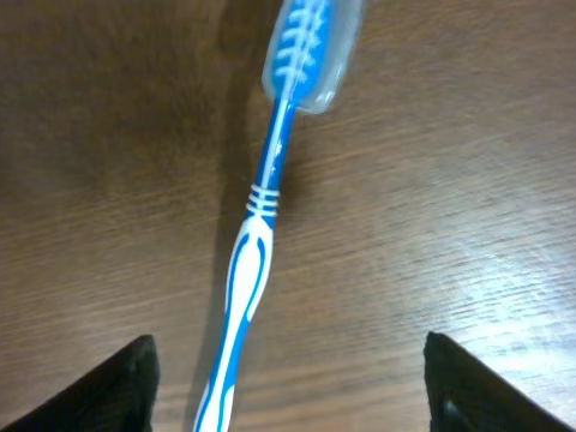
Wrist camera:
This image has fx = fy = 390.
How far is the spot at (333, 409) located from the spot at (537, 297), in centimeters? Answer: 9.0cm
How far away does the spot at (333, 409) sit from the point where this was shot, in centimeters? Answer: 16.0cm
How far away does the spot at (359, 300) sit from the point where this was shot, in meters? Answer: 0.145m
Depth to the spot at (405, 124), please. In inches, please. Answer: 5.0in
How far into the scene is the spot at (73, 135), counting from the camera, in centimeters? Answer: 12.9cm
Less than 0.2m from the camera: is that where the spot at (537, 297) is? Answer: yes
